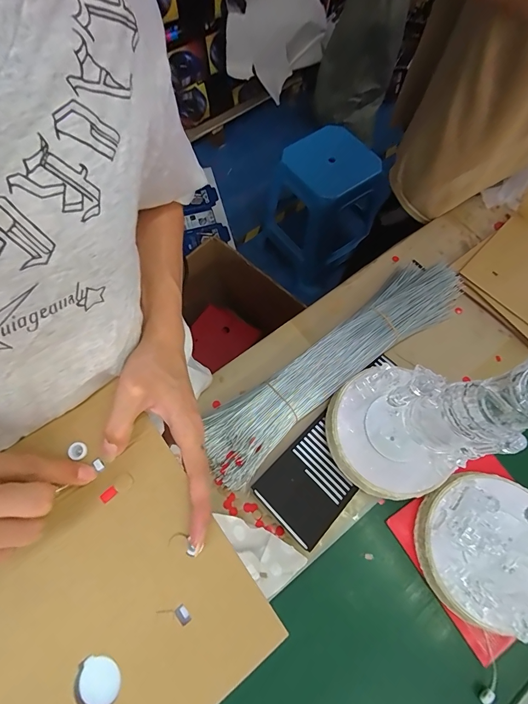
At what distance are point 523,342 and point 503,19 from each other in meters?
0.485

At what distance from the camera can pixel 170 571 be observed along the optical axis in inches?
9.40

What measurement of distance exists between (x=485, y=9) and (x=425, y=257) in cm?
36.3

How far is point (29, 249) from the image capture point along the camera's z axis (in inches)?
6.48

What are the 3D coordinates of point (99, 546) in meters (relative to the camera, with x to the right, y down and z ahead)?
(-0.114, 0.134, 0.242)

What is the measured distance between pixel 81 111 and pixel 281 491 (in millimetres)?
520

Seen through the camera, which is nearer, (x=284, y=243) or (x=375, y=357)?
(x=375, y=357)

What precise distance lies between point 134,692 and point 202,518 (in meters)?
0.106

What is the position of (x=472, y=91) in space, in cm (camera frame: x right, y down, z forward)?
(32.1, -40.1, 53.8)

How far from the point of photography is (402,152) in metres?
0.790

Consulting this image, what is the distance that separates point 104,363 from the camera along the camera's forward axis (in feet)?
0.822

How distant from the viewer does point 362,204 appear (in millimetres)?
1437

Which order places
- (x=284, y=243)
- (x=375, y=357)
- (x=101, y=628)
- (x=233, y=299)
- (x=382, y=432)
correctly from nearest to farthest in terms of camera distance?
(x=101, y=628) → (x=382, y=432) → (x=375, y=357) → (x=233, y=299) → (x=284, y=243)

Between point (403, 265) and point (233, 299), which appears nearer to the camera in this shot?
point (403, 265)

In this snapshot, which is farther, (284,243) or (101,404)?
(284,243)

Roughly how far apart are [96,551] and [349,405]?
42.1 centimetres

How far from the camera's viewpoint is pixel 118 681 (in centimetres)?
21.9

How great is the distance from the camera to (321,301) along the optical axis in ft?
2.342

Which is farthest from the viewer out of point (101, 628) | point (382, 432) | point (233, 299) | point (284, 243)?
point (284, 243)

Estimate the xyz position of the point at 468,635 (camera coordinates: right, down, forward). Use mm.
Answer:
(293, 406, 500)

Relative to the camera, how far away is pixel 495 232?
731 mm

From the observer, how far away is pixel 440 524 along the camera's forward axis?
0.507m

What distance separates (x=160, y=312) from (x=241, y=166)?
1.852 m
